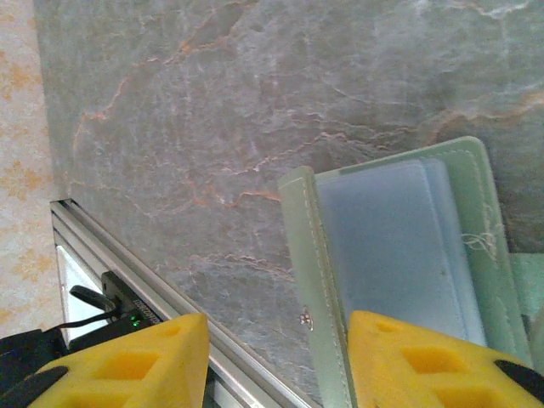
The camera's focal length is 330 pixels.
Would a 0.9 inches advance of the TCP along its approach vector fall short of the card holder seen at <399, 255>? Yep.
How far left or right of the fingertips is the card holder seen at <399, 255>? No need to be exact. Right 2 inches.
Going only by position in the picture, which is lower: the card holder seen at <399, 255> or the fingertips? The fingertips.
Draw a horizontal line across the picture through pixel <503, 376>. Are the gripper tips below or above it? Above.
